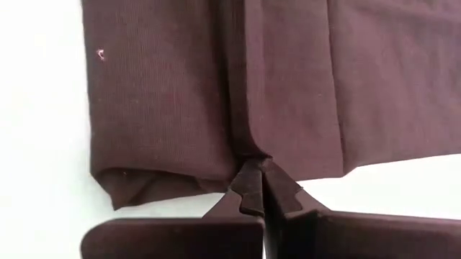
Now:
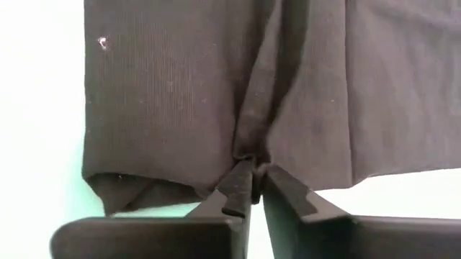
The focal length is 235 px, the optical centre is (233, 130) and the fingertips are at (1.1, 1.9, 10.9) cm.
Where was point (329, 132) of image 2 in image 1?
[319, 124]
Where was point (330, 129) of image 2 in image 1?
[319, 122]
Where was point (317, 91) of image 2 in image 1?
[304, 87]
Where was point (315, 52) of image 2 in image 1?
[299, 50]
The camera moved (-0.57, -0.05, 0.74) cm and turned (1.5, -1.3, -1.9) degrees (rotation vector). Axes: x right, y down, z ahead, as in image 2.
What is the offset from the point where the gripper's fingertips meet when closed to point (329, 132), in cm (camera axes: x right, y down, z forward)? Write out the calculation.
Same point in image 1: (319, 124)
Lens distortion: small
With the camera's turn undone = (319, 124) rotated by (-1.5, 1.3, 1.9) degrees = (325, 133)
Shift in x = 325 − 329 = -4 px, too small to triangulate
Estimated depth ≈ 14.7 cm
Right of the camera = (x − centre x) × depth ÷ focal length = (329 − 233) × 14.7 ÷ 235 = 6.0 cm
Down from the camera = (y − centre y) × depth ÷ focal length = (132 − 130) × 14.7 ÷ 235 = 0.1 cm
From the fingertips = (right, down, depth) − fingertips = (6.0, 0.1, 14.7) − (1.1, 1.9, 10.9) = (4.9, -1.8, 3.8) cm
Is that point where the fingertips would close? no
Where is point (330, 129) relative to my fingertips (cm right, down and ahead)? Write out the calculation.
Same point in image 1: (319, 122)
Lens distortion: small
With the camera's turn undone = (319, 122) rotated by (-1.5, 1.3, 1.9) degrees = (325, 131)
Shift in x = 325 − 330 = -5 px, too small to triangulate
Estimated depth ≈ 14.7 cm
Right of the camera = (x − centre x) × depth ÷ focal length = (330 − 233) × 14.7 ÷ 235 = 6.1 cm
Down from the camera = (y − centre y) × depth ÷ focal length = (129 − 130) × 14.7 ÷ 235 = -0.1 cm
From the fingertips = (right, down, depth) − fingertips = (6.1, -0.1, 14.7) − (1.1, 1.9, 10.9) = (5.0, -2.0, 3.8) cm
Is that point where the fingertips would close? no
